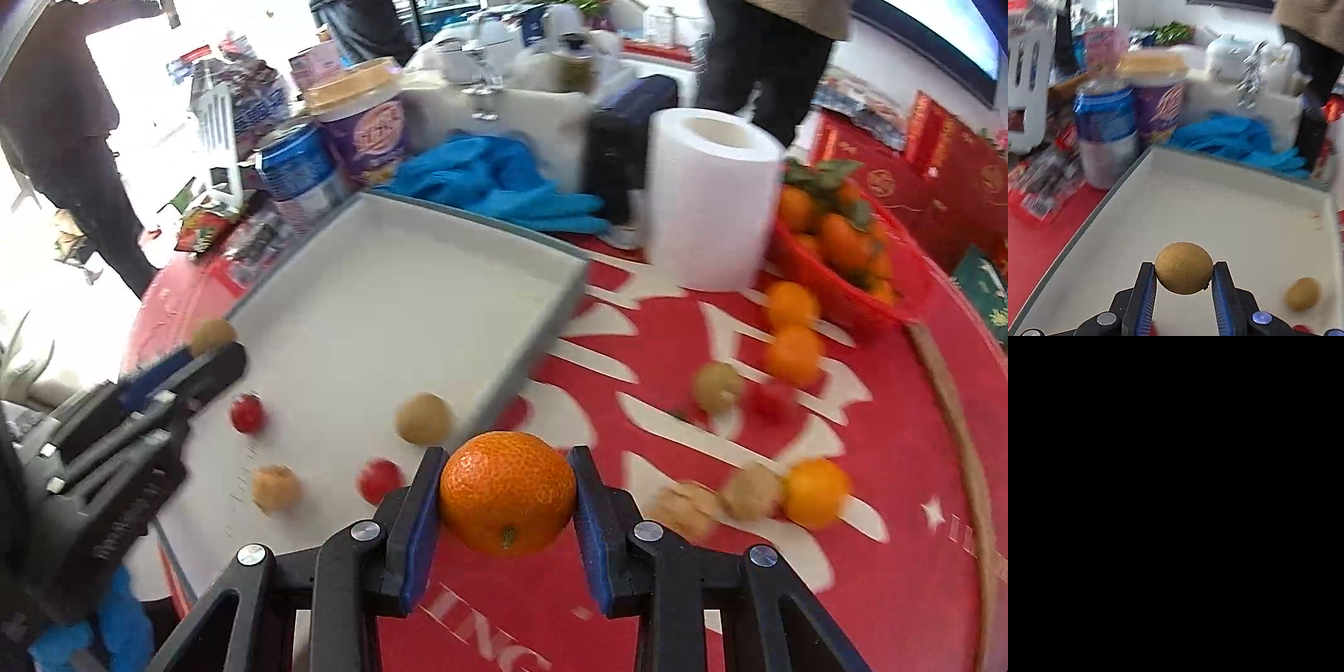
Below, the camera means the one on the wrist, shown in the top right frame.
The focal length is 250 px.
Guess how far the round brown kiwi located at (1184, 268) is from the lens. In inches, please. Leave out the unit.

4.2

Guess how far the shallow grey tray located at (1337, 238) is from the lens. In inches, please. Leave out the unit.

7.6

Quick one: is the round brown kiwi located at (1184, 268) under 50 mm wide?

Yes

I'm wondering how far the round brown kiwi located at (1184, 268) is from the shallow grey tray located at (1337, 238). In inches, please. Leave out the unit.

6.3

